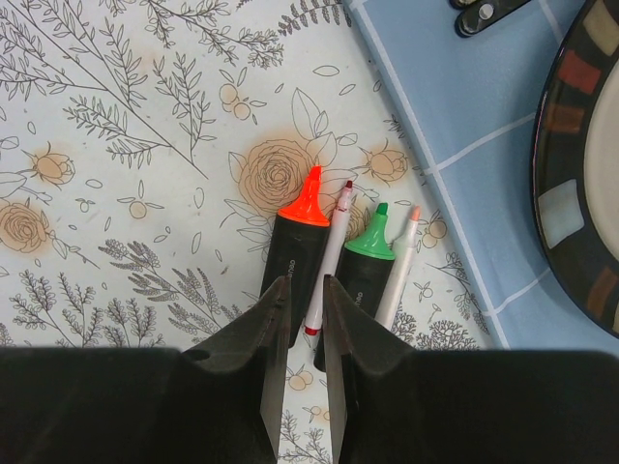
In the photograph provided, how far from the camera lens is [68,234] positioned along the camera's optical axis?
203 mm

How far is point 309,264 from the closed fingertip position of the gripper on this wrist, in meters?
0.04

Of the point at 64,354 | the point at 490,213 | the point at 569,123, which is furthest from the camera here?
the point at 490,213

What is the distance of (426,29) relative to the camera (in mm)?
175

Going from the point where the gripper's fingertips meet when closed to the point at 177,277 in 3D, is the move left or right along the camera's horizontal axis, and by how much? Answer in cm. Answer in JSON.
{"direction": "left", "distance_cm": 7.2}

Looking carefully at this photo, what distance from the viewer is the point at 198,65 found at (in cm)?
18.3

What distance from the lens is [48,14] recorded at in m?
0.18

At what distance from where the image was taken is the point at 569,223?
18.1cm

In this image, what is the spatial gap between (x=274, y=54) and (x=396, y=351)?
0.16m

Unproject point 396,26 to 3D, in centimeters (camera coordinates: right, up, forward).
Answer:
(3.9, 9.5, 17.1)

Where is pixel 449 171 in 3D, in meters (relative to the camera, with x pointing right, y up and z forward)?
(0.067, 0.031, 0.182)

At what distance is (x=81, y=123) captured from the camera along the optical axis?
0.19 m

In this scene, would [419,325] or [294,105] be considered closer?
[294,105]

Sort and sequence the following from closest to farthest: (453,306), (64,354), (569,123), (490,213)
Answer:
(64,354), (569,123), (490,213), (453,306)

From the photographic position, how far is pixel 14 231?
20.2cm

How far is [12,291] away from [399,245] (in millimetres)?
215

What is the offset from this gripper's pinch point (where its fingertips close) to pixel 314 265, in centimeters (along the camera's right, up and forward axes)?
(0.4, 0.4, 4.4)

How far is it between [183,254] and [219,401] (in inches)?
6.65

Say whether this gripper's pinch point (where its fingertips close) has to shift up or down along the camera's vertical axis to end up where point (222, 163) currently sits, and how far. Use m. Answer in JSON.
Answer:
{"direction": "up", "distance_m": 0.056}

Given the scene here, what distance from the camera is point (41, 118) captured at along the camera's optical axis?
0.19m

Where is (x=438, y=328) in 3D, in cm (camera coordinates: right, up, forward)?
(7.4, -5.3, 21.8)

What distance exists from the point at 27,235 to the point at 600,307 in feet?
0.98

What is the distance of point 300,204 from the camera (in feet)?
0.62

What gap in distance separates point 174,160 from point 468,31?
154 mm

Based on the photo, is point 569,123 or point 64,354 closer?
point 64,354

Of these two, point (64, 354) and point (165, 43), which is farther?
point (165, 43)

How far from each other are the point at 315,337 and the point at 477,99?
5.97 inches
